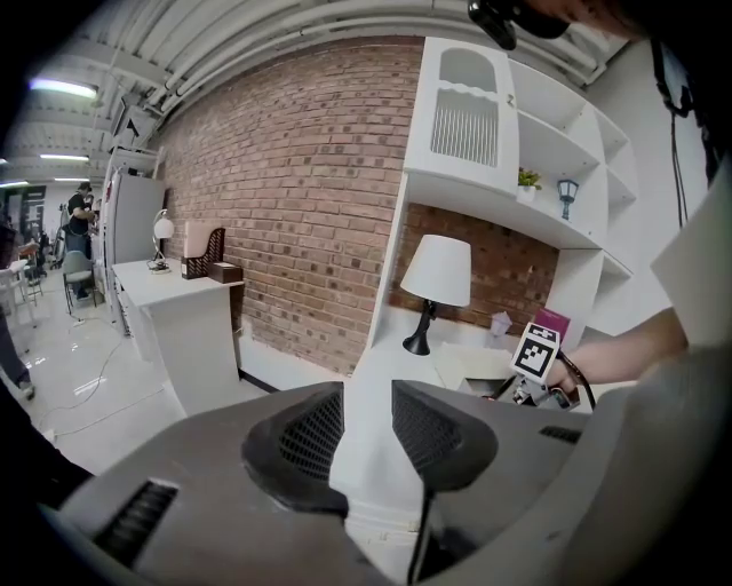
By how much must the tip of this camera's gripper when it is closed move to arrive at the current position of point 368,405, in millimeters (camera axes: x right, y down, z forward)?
(-1, 167, 190)

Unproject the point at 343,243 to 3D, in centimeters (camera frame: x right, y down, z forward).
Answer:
(-9.9, -22.4, 76.7)

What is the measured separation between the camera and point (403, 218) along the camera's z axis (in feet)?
1.801

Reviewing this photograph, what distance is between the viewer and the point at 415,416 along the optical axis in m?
0.083

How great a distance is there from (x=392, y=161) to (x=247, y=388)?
163.2 cm

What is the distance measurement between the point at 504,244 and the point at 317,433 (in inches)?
34.40

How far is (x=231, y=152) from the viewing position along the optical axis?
78.7cm

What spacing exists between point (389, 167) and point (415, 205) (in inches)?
8.26

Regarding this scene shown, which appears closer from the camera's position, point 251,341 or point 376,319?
point 376,319

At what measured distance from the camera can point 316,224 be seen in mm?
775

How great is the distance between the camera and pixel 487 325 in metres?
0.695

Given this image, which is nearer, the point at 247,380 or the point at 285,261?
the point at 285,261

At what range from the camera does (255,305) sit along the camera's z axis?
0.955 meters

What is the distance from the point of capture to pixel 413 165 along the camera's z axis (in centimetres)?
36.5

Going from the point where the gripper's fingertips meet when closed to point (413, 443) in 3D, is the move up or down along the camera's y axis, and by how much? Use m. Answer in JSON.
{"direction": "down", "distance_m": 0.038}

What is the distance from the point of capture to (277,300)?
2.981 ft

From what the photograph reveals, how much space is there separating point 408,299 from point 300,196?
72.4 centimetres

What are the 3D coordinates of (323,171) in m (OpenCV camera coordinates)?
(-0.202, -0.580, 0.715)

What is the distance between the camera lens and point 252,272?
3.000ft

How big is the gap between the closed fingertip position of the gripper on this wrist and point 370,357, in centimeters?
37.3

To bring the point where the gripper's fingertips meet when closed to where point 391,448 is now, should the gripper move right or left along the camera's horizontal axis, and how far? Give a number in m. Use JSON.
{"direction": "right", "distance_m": 0.034}

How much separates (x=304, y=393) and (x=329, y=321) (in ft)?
2.617

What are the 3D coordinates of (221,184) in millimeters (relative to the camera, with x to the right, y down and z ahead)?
(-972, -726, 849)

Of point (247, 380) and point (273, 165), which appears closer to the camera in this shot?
point (273, 165)

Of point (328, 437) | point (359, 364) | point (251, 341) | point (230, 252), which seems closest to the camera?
point (328, 437)

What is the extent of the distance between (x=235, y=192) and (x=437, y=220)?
46.18 inches

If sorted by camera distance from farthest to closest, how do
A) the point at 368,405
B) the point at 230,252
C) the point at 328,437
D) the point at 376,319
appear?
the point at 230,252, the point at 376,319, the point at 368,405, the point at 328,437
